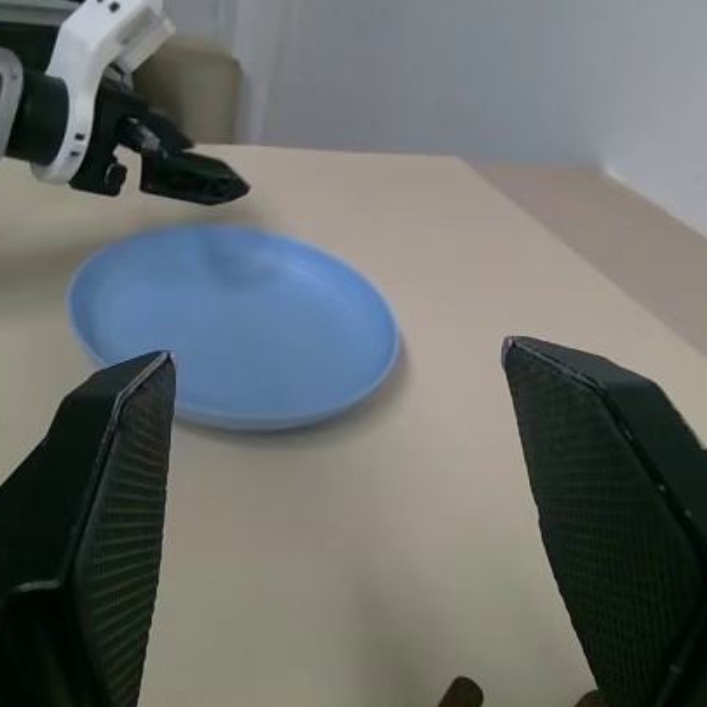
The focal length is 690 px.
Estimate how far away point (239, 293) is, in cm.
44.3
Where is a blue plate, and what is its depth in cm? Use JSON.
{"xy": [281, 336], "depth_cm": 41.2}
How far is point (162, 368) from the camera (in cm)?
9.5
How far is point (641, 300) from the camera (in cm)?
54.6
